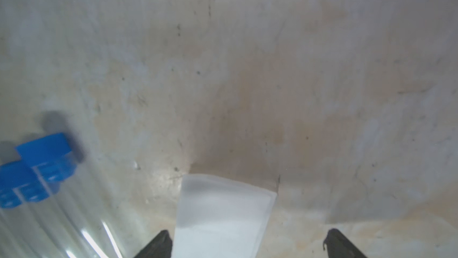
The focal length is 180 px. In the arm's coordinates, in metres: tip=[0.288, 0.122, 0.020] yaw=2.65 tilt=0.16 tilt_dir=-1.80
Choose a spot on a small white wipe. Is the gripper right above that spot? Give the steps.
Small white wipe: pixel (221, 218)
Spot straight below the gripper: (252, 219)
Gap right in the picture ≈ -0.018 m
Gap up in the picture ≈ 0.000 m
Picture right, in the arm's axes = (cos(yaw), sin(yaw)) = (cos(2.65), sin(2.65)) = (-0.882, 0.472)
Picture up, in the arm's axes = (-sin(yaw), cos(yaw)) = (-0.472, -0.882)
Move = gap right * picture right + gap up * picture up = -0.018 * (-0.882, 0.472) + 0.000 * (-0.472, -0.882) = (0.016, -0.008) m
New position = tip + move = (0.288, 0.122) + (0.016, -0.008) = (0.304, 0.114) m
Distance to move = sqrt(0.016^2 + (-0.008)^2) = 0.018 m
Lined up (within 0.02 m)? 0.018 < 0.02, so yes
